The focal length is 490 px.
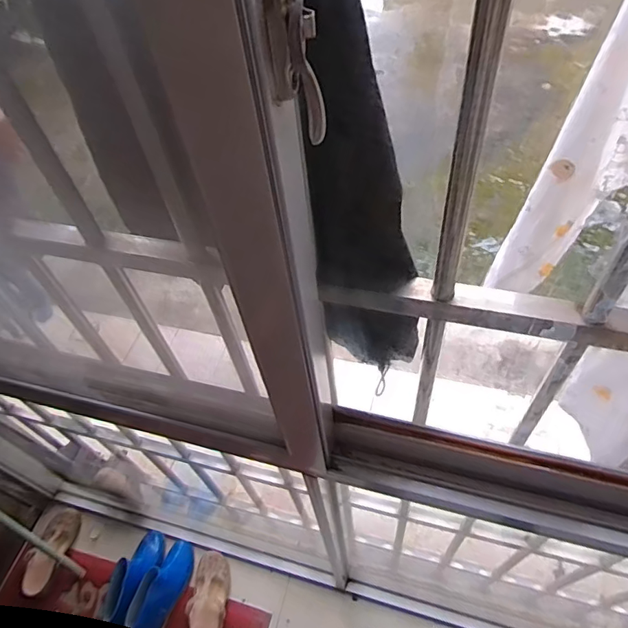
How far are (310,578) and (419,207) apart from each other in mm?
1677

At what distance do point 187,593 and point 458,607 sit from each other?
0.712 meters

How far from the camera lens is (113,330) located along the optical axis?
6.106 feet

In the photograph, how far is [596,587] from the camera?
1.125 metres

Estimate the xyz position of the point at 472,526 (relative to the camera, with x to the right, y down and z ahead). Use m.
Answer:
(0.299, 0.402, 0.924)

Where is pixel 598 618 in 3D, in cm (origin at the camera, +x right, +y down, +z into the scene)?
(73.8, 78.8, 126.7)

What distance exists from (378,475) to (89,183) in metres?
0.536

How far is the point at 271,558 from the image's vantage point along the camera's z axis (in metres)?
1.421

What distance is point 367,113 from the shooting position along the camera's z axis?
0.322 m

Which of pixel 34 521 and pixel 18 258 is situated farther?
pixel 34 521

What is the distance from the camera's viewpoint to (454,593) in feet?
4.177

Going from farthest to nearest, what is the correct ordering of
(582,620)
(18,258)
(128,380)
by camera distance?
(582,620), (18,258), (128,380)

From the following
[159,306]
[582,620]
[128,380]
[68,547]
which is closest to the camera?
[128,380]

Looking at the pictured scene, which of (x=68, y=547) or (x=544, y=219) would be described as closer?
(x=544, y=219)

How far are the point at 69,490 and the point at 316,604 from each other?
2.601 ft

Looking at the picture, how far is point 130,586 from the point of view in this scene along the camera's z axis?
4.197 ft

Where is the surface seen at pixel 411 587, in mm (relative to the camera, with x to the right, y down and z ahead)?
(260, 733, 1309)

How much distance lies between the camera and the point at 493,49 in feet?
0.838

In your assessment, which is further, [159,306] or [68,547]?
[159,306]

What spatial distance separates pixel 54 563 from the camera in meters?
1.367

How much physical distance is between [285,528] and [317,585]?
17.3cm

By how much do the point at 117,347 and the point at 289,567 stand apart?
1008mm

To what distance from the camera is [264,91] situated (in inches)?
8.08
